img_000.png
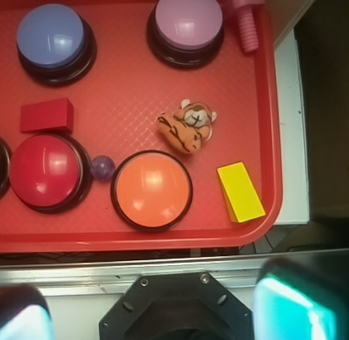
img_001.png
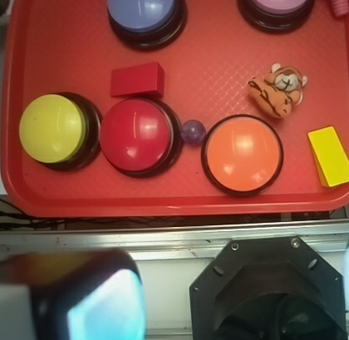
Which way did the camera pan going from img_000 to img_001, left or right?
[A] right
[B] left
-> [B] left
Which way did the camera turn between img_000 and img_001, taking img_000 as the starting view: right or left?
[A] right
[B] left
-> [B] left
